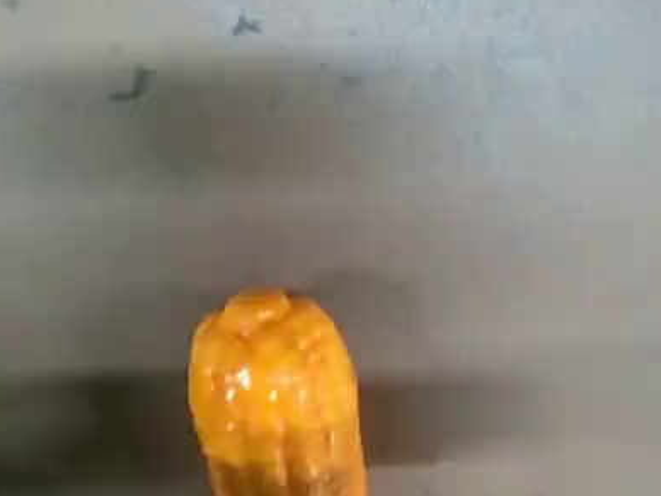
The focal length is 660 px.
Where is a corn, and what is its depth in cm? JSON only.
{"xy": [273, 389], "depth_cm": 16.7}
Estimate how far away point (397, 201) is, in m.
0.19
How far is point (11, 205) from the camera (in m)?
0.19
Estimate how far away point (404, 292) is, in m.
0.20
